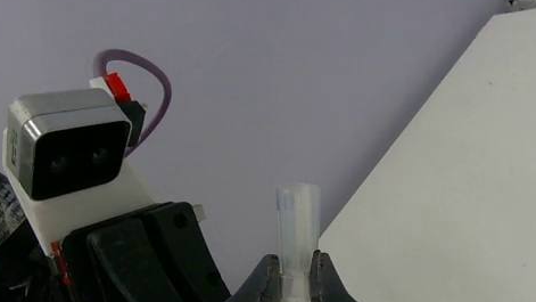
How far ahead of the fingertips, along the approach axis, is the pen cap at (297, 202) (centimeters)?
1.1 cm
